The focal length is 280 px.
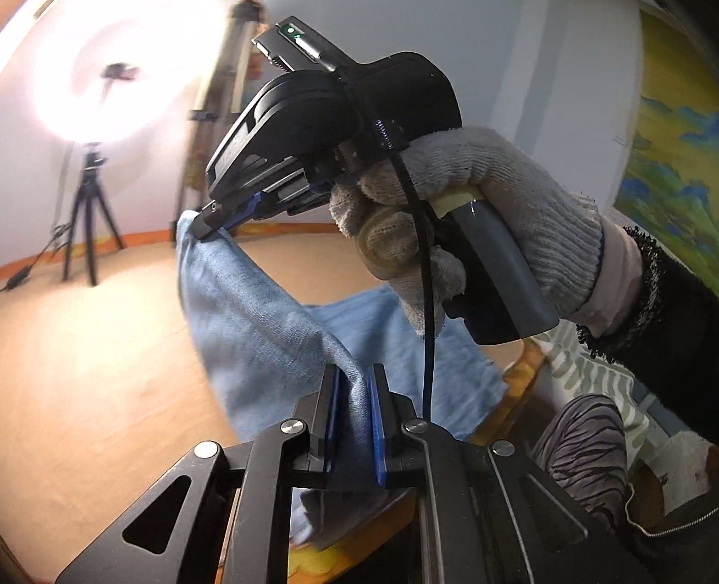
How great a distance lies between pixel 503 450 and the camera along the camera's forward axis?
2.41 inches

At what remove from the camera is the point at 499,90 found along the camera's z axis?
2.664ft

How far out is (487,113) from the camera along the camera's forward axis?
0.87m

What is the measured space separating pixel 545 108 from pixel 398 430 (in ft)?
4.41

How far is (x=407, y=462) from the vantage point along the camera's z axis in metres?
0.06

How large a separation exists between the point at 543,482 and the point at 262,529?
0.216ft

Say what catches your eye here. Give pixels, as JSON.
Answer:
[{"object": "blue pants", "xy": [250, 315]}]

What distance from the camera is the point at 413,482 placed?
61 mm

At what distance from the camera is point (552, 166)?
92.4cm

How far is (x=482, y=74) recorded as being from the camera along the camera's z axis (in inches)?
28.59

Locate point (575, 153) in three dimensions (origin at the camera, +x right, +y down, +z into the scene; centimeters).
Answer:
(92.4, -60.0, 81.7)

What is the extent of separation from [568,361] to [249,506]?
621 mm

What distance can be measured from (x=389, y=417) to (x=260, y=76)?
0.57 metres

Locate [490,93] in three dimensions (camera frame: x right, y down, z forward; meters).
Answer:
(0.515, -0.782, 0.801)

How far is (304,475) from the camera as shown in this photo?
0.06 metres
